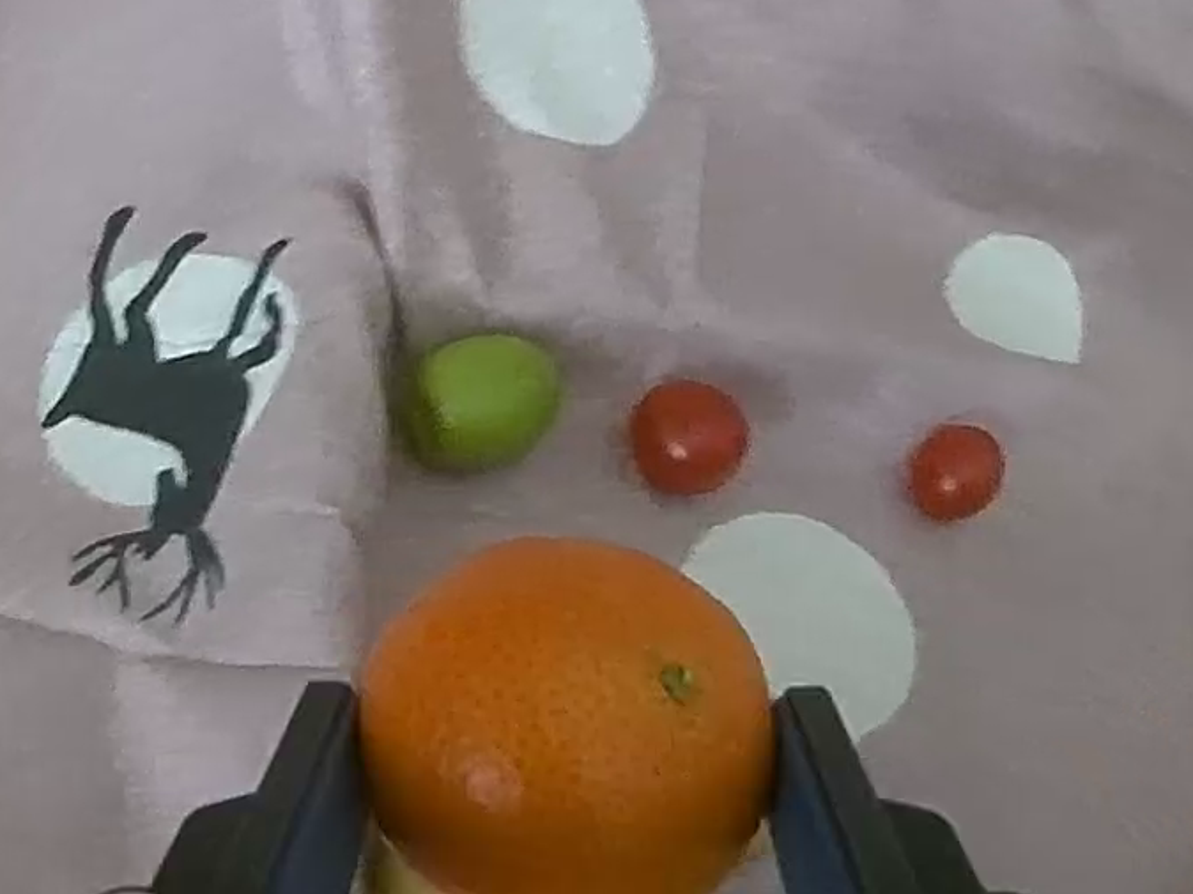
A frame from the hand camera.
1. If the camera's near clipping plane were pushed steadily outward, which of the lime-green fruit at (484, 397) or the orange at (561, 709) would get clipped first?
The orange.
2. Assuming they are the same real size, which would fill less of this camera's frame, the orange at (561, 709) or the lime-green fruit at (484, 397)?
The lime-green fruit.
